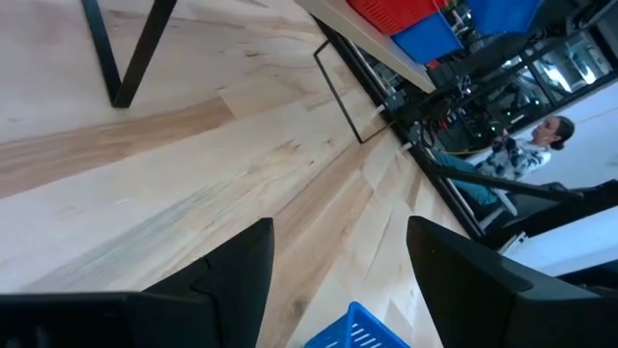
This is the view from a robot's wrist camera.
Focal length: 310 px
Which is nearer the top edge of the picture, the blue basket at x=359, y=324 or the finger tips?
the finger tips

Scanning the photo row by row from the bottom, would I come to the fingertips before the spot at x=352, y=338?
no

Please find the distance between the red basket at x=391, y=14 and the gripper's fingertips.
0.294 metres

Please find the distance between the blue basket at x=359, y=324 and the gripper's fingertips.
0.157 metres

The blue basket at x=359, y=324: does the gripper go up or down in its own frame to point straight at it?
down

